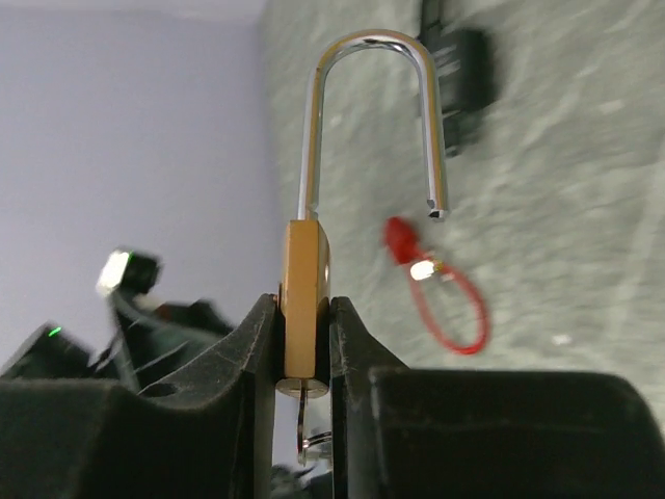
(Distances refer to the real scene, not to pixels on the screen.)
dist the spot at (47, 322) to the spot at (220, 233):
12.5 inches.
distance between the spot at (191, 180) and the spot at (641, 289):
29.0 inches.
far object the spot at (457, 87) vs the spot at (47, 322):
The spot at (47, 322).
